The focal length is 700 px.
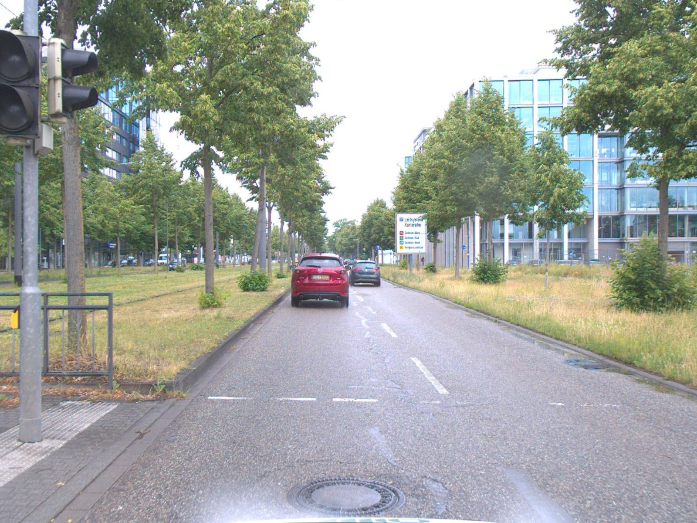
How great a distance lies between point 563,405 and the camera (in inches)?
297

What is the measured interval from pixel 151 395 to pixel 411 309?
1471cm

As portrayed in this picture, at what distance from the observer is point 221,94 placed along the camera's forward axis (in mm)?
18759

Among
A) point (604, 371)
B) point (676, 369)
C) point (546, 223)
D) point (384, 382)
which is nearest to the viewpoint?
point (384, 382)

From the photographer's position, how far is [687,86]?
53.5 ft

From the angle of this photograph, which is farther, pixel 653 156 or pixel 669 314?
pixel 653 156

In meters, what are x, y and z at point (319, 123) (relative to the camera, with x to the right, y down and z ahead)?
(-1.21, -5.48, 29.43)

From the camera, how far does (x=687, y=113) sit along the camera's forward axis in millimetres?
16158

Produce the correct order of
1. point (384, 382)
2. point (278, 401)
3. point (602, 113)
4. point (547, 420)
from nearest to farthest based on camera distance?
point (547, 420) < point (278, 401) < point (384, 382) < point (602, 113)

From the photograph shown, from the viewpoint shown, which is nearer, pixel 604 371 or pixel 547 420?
pixel 547 420

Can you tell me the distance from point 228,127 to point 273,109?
47.0 inches

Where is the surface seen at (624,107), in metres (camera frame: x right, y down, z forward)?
(7.81, -4.16, 20.04)

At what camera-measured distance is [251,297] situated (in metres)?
22.8

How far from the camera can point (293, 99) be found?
751 inches

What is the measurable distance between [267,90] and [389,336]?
6.37 m

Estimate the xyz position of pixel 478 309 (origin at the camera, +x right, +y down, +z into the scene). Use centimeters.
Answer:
(389, 138, 2119)

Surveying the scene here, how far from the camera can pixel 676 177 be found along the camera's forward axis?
16.1 m

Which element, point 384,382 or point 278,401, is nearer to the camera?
point 278,401

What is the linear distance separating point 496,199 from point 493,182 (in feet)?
11.7

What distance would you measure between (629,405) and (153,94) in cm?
1192

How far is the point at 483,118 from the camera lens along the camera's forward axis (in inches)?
1498

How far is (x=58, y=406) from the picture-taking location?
22.6 feet

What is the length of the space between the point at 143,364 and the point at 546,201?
23239 millimetres
